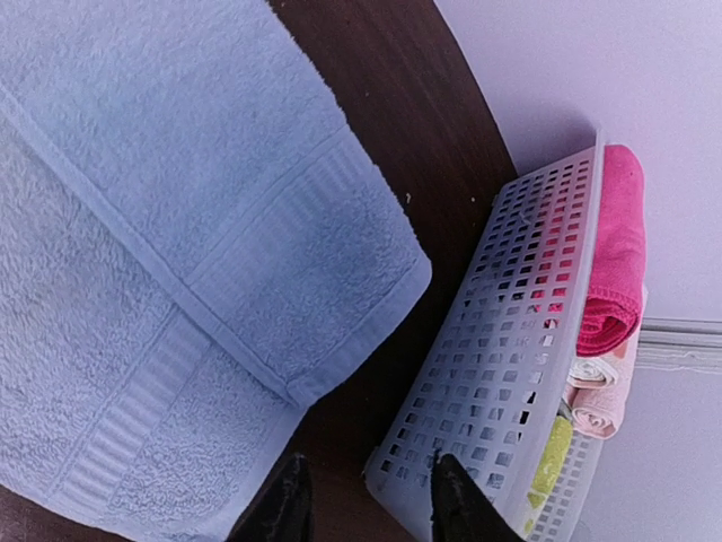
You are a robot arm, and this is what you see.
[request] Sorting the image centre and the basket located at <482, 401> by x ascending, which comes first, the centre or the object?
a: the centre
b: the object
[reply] a: the centre
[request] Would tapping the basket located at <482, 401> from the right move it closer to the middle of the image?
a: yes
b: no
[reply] a: yes
